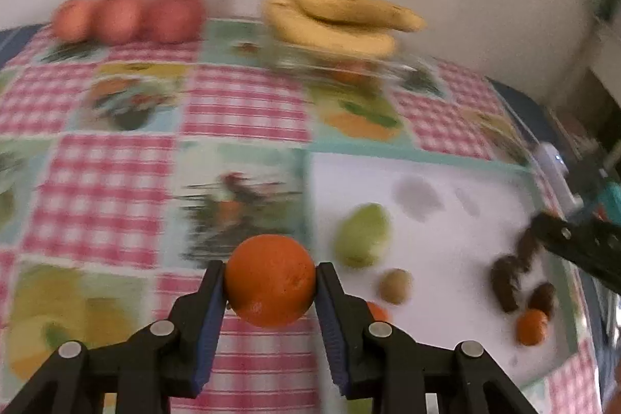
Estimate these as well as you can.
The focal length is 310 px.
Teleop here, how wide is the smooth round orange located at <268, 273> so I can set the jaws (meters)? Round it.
0.03 meters

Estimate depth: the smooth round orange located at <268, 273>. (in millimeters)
100 millimeters

